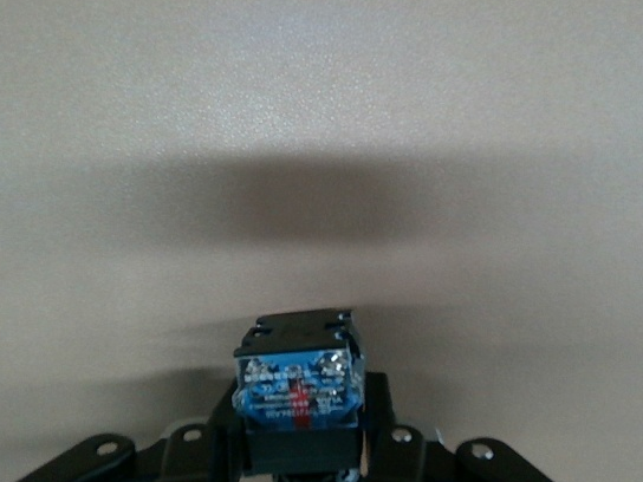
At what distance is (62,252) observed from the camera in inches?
6.06

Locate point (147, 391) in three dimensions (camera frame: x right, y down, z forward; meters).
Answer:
(-0.061, 0.053, 0.163)

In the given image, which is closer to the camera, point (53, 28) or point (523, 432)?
point (53, 28)

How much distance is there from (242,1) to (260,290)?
9.1 centimetres

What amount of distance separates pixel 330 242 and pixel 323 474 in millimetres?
71

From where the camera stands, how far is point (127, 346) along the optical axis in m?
0.160

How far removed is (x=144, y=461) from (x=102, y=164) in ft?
0.294

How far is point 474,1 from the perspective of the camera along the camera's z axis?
138mm

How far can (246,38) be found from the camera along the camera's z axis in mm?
141

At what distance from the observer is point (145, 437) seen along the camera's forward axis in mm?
166

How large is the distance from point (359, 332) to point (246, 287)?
4.2 cm

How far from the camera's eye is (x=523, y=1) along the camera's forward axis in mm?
138

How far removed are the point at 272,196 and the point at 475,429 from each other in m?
0.111

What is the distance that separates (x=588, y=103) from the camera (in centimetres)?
14.3

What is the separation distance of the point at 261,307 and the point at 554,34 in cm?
13.0

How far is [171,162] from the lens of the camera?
0.148 meters

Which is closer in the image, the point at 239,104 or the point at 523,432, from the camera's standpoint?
the point at 239,104

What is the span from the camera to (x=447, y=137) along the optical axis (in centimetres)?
14.6

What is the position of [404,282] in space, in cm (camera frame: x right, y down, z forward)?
(2.8, 1.4, 15.5)

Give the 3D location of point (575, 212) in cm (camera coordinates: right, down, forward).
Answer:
(8.6, -1.0, 15.0)
